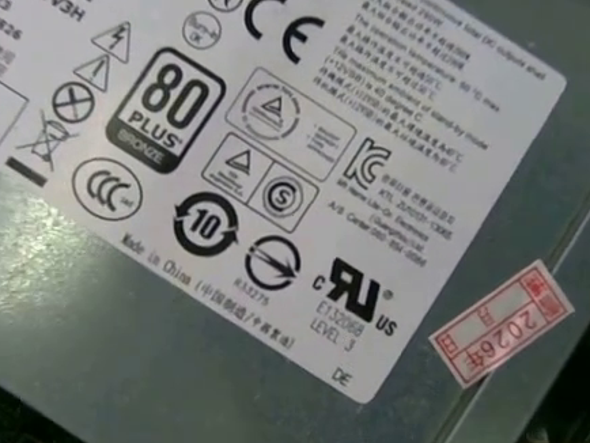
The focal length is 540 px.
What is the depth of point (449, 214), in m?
0.059
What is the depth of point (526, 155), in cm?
5.9
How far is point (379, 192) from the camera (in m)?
0.059
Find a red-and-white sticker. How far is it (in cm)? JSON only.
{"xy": [529, 305], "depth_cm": 5.9}
